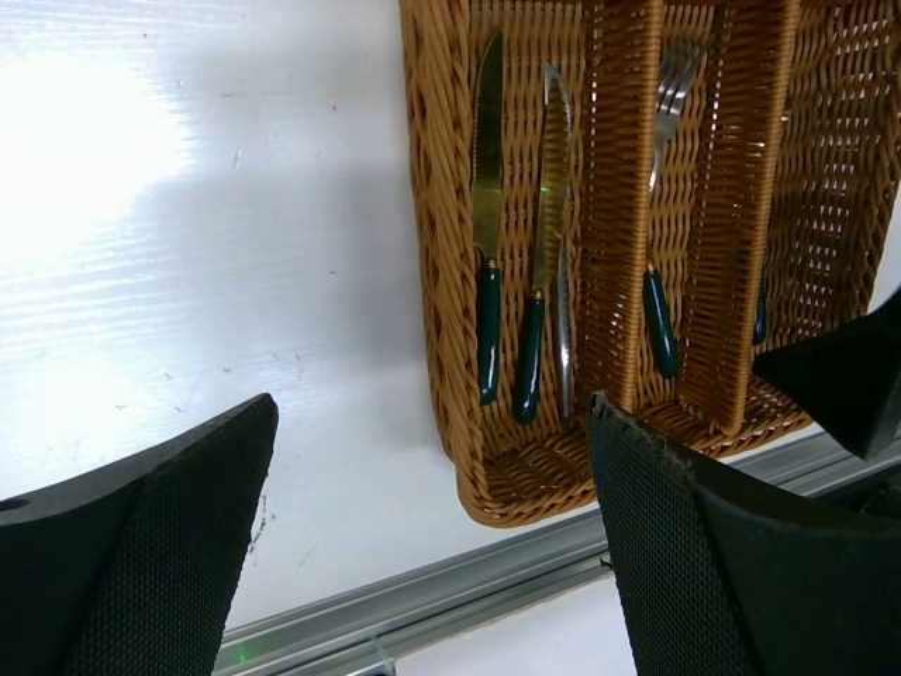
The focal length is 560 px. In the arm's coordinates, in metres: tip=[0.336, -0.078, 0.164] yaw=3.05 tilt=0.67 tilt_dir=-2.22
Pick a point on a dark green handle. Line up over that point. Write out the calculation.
Dark green handle: at (527, 380)
Where the gripper would land: (325, 287)
Offset right in the image ≈ 0.111 m
Offset up in the image ≈ -0.063 m
Image right, in the arm's axes = (cos(yaw), sin(yaw)) = (cos(3.05), sin(3.05)) = (-0.996, 0.091)
Image up, in the arm's axes = (-sin(yaw), cos(yaw)) = (-0.091, -0.996)
Move = offset right × image right + offset up × image up = 0.111 × (-0.996, 0.091) + (-0.063) × (-0.091, -0.996) = (-0.105, 0.073) m
Goal = tip + move = (0.336, -0.078) + (-0.105, 0.073) = (0.231, -0.005) m
Length of the move = √((-0.105)² + 0.073²) = 0.128 m
Lined up already (within 0.02 m)? 0.128 ≥ 0.02, so no
